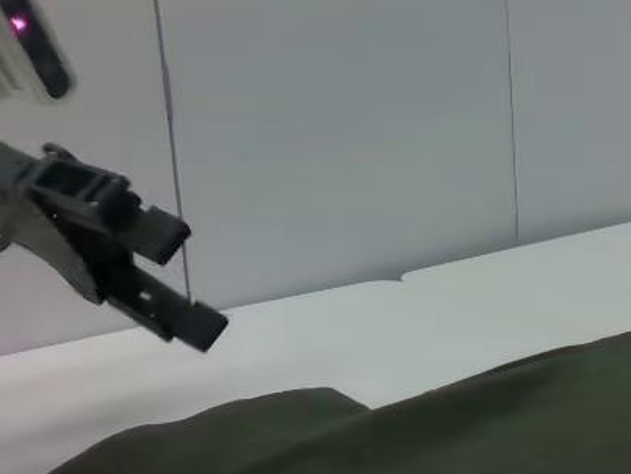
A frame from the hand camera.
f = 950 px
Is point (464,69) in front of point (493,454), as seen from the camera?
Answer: no
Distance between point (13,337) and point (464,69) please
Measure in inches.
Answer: 20.0 inches
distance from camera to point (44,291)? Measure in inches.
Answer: 32.2 inches
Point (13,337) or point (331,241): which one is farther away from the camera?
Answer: point (331,241)
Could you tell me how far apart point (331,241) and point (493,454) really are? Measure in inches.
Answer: 17.6 inches
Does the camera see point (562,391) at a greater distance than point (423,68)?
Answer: no
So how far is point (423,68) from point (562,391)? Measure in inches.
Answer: 18.1 inches
